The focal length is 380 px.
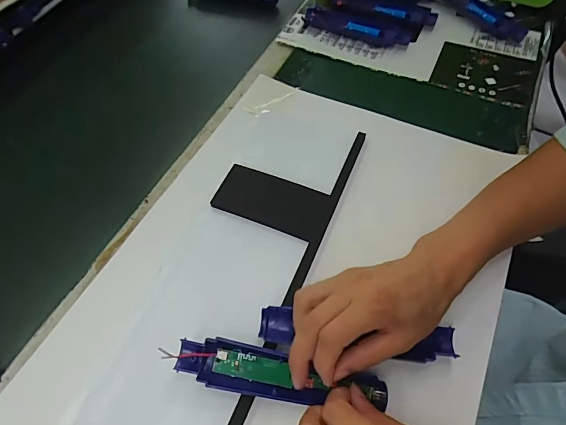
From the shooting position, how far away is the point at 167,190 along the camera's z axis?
1.432 feet

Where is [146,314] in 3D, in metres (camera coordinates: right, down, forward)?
(-0.130, 0.097, 0.358)

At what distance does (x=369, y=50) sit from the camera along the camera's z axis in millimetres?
586

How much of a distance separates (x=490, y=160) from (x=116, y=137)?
2.187 feet

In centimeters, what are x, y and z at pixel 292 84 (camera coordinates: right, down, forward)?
(1.3, -18.3, 53.9)

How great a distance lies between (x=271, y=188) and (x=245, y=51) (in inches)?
16.14

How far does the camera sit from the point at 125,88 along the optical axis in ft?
2.38

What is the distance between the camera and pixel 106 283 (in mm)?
376

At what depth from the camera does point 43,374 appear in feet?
1.06

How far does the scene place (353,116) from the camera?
507 millimetres

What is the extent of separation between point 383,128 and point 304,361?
32.5 cm

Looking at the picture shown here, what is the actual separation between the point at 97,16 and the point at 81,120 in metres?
0.19

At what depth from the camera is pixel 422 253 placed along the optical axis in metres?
0.33

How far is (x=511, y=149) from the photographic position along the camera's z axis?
0.47m

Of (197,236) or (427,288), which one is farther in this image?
(197,236)

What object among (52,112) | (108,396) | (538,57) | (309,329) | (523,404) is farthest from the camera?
(52,112)

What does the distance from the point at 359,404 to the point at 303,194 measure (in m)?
0.22

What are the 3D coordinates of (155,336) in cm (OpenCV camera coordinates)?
(-11.9, 11.5, 35.0)

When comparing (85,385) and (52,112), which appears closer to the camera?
(85,385)

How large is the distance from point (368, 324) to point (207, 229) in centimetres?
21.1

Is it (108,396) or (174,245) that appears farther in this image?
(174,245)

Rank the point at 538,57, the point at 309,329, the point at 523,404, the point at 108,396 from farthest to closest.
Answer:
the point at 538,57, the point at 523,404, the point at 108,396, the point at 309,329

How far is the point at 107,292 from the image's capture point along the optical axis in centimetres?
36.9
